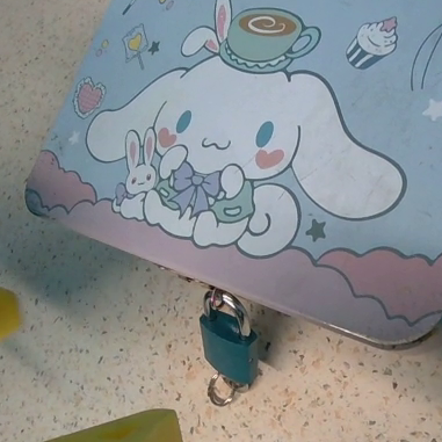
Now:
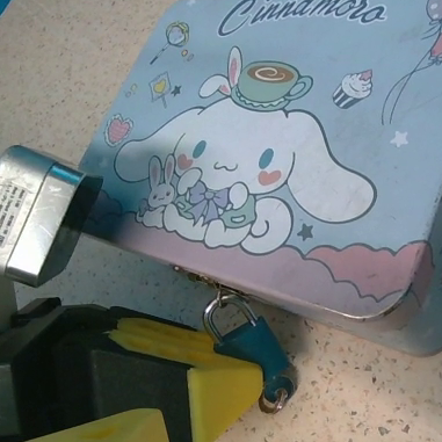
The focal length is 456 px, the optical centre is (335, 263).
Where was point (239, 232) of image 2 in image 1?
[234, 228]
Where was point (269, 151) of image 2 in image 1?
[268, 125]
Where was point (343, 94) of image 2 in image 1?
[360, 50]
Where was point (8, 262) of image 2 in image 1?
moved
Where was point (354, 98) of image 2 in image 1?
[374, 55]
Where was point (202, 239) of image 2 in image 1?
[190, 236]
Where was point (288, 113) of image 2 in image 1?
[290, 75]
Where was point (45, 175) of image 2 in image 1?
moved
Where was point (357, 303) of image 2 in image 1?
[385, 325]
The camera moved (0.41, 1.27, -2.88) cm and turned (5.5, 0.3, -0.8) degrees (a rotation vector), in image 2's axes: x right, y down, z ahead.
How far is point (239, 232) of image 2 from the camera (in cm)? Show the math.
Same point in image 1: (234, 228)
Lens distortion: small
Without the rotation = (234, 228) rotated by (-5.5, -0.3, 0.8) degrees = (232, 270)
Parallax in y = 270 − 232 = 38 px
Pixels from centre = 270 − 263 = 7 px
Depth = (focal length × move down − pixels from centre × move ahead) / parallax = (456 × 1.27 − 7 × (-2.88)) / 38 = (579.12 − (-20.16)) / 38 = 599.28 / 38 = 15.8 cm
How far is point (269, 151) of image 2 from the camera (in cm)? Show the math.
Same point in image 1: (268, 125)
Lens distortion: small
Without the rotation = (268, 125) rotated by (-5.5, -0.3, 0.8) degrees = (269, 171)
Parallax in y = 171 − 151 = 20 px
Pixels from centre = 171 − 263 = -92 px
Depth = (focal length × move down − pixels from centre × move ahead) / parallax = (456 × 1.27 − (-92) × (-2.88)) / 20 = (579.12 − 264.96) / 20 = 314.16 / 20 = 15.7 cm
